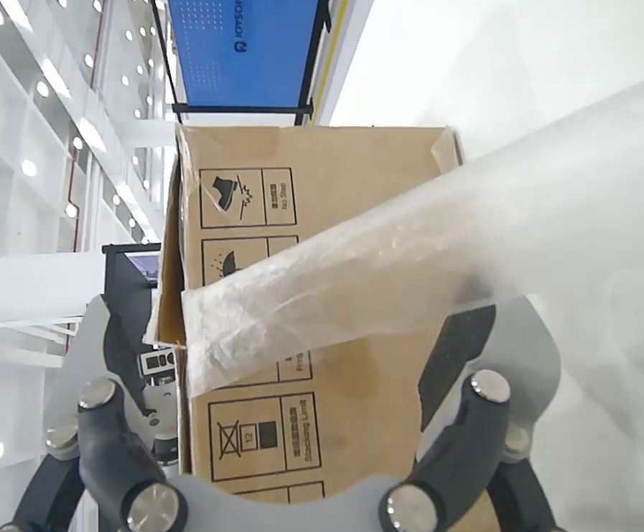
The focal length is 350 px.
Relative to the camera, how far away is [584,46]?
5.18 inches

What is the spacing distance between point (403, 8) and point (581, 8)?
166mm

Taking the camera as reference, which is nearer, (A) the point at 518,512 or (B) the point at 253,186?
(A) the point at 518,512

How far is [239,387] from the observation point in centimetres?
15.4

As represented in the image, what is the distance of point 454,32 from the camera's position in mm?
207

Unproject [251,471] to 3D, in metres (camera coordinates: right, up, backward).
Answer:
(-0.031, -0.089, -0.149)

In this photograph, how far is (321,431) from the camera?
156 mm

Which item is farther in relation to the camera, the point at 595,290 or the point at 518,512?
the point at 595,290

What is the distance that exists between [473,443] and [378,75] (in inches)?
12.78

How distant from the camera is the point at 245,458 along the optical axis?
149 millimetres

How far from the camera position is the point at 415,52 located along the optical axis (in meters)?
0.25

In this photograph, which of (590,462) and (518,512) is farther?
(590,462)

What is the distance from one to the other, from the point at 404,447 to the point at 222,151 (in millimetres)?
164

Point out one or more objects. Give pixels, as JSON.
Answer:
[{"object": "clear plastic strip", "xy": [425, 254]}]

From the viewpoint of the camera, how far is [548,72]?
0.15 m

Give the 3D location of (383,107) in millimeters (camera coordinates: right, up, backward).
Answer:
(53, 139, -310)

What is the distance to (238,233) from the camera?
0.16 m

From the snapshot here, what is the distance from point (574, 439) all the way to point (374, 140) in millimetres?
168
